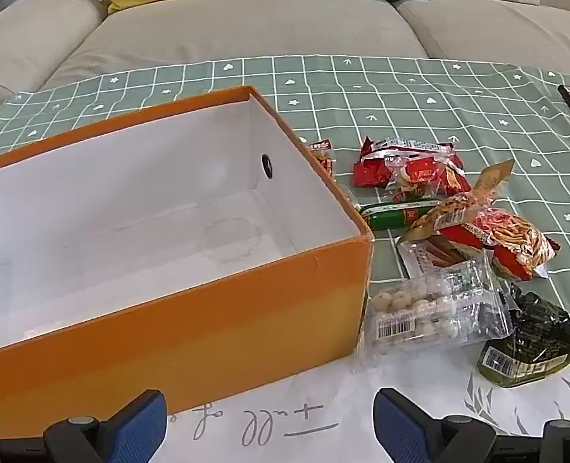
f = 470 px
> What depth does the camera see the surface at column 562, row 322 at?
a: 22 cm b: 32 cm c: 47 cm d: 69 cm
b: 32 cm
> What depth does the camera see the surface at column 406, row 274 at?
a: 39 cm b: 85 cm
a: 39 cm
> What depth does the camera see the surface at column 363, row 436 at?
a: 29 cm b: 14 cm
a: 29 cm
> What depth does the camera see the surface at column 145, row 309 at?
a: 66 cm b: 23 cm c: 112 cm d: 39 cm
b: 23 cm
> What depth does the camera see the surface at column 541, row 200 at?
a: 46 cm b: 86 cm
a: 46 cm
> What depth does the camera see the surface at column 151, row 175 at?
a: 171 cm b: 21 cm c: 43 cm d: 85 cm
c: 43 cm
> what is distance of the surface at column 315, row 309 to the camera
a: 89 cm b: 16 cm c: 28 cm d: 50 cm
c: 28 cm
